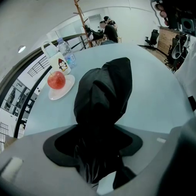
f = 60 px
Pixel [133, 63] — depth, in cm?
23.7 cm

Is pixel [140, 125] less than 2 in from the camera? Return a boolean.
False

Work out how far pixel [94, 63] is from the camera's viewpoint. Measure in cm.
29.6 cm

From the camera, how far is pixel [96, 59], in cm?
32.6 cm

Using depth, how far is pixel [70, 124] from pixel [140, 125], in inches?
7.1 in

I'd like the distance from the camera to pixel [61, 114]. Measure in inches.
6.5 in

